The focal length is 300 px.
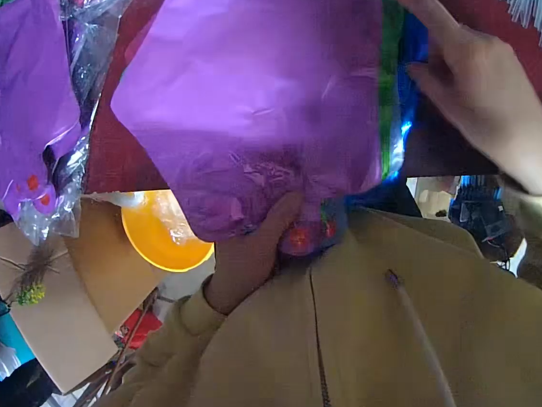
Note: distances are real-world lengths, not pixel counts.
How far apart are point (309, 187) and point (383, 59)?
119 millimetres

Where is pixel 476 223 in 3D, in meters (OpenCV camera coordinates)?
(0.476, 0.052, 0.565)

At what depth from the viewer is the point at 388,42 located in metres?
0.192

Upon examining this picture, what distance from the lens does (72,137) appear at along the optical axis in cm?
23.4

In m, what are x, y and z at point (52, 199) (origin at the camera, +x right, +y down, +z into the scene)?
(-0.223, -0.001, 0.238)

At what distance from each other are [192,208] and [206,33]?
14.3 cm

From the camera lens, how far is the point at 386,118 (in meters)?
0.207

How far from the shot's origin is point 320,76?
0.206 m

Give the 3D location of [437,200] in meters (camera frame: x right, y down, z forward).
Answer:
(0.355, -0.005, 0.560)

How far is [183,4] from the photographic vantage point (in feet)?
0.629

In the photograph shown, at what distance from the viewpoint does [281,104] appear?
217mm

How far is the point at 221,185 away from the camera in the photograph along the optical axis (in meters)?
0.235

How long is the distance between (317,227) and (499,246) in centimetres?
55.5

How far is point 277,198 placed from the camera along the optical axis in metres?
0.232

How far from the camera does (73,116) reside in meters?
0.226

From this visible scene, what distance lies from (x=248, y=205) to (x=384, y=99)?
0.135m
